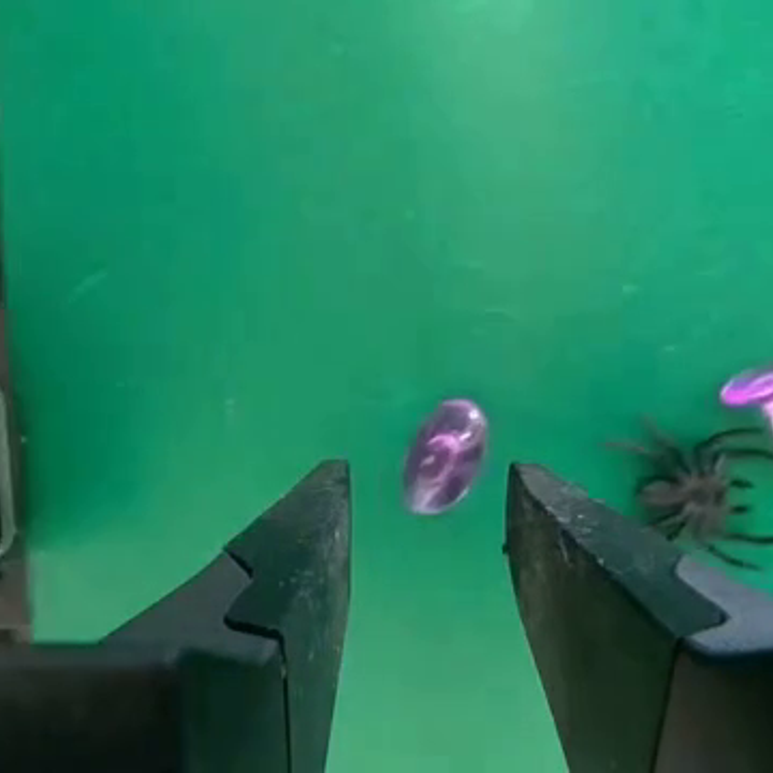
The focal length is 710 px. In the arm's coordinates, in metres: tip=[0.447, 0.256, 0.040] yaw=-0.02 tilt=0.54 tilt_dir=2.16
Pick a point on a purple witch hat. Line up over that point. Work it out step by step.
Purple witch hat: at (445, 456)
Going straight down, the gripper lands at: (484, 490)
Error right in the picture ≈ -0.007 m
Error up in the picture ≈ 0.006 m
Picture right, in the arm's axes = (cos(yaw), sin(yaw)) = (cos(-0.02), sin(-0.02)) = (1.000, -0.020)
Picture up, in the arm's axes = (-sin(yaw), cos(yaw)) = (0.020, 1.000)
Move = error right · picture right + error up · picture up = -0.007 · (1.000, -0.020) + 0.006 · (0.020, 1.000) = (-0.007, 0.006) m
Target = tip + move = (0.447, 0.256) + (-0.007, 0.006) = (0.440, 0.262) m
Distance to move = √((-0.007)² + 0.006²) = 0.009 m
Lined up before the move (within 0.02 m)? 0.009 < 0.02, so yes
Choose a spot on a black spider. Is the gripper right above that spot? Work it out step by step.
Black spider: at (694, 492)
Going straight down, the gripper lands at: (484, 490)
Error right in the picture ≈ 0.038 m
Error up in the picture ≈ 0.000 m
Picture right, in the arm's axes = (cos(yaw), sin(yaw)) = (cos(-0.02), sin(-0.02)) = (1.000, -0.020)
Picture up, in the arm's axes = (-sin(yaw), cos(yaw)) = (0.020, 1.000)
Move = error right · picture right + error up · picture up = 0.038 · (1.000, -0.020) + 0.000 · (0.020, 1.000) = (0.038, -0.001) m
Target = tip + move = (0.447, 0.256) + (0.038, -0.001) = (0.485, 0.255) m
Distance to move = √(0.038² + (-0.001)²) = 0.038 m
Lined up (within 0.02 m)? 0.038 ≥ 0.02, so no
